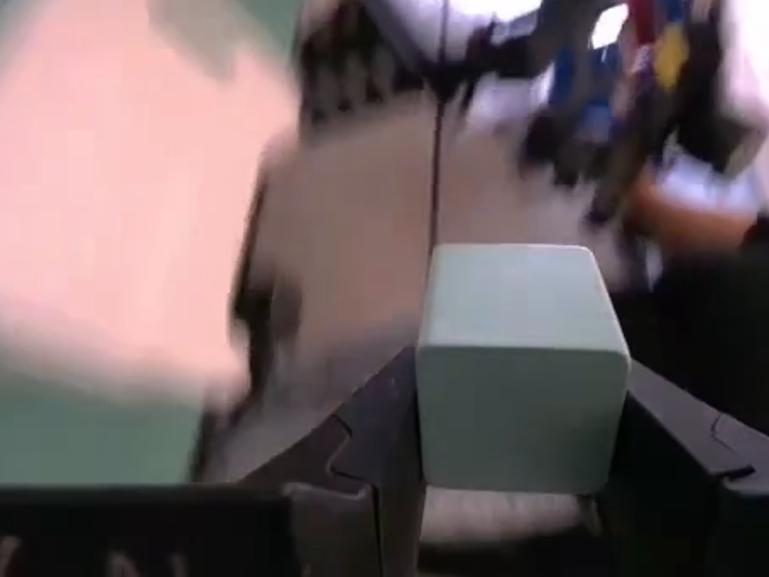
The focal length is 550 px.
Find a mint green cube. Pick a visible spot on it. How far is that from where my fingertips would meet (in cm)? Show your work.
Where the fingertips would meet: pixel (501, 373), depth: about 11.0 cm
Mint green cube: pixel (518, 366), depth: about 8.1 cm
Ahead = object depth - fingertip depth = 8.1 - 11.0 = -2.9 cm
Right of the fingertips: about 0.0 cm
Down from the fingertips: about -0.6 cm
Distance = sqrt(ahead^2 + right^2 + down^2) = sqrt((-2.9)^2 + 0.0^2 + (-0.6)^2) = 3.0 cm
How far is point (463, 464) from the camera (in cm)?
8.9
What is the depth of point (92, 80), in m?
0.289
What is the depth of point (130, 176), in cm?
29.9
